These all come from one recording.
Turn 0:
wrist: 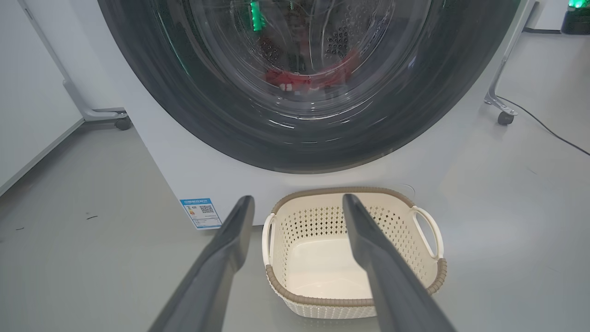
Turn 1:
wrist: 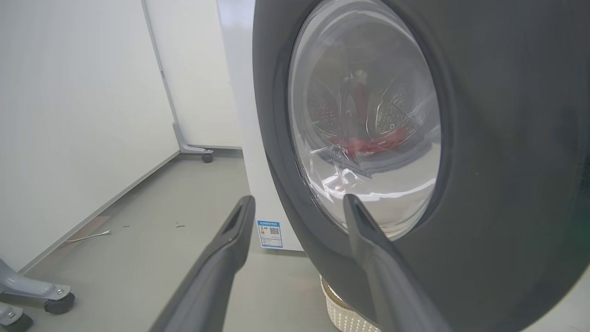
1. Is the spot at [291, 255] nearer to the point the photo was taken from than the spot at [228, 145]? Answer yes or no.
yes
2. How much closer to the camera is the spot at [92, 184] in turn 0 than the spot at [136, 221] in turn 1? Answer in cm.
13.6
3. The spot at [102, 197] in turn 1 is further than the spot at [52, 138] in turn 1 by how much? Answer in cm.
17.9
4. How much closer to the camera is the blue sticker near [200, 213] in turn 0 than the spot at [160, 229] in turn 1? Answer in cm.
29.9
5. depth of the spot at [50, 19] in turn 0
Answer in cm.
66.2
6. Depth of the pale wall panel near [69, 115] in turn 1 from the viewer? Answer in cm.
68.2
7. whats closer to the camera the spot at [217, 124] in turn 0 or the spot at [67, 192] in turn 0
spot at [217, 124] in turn 0
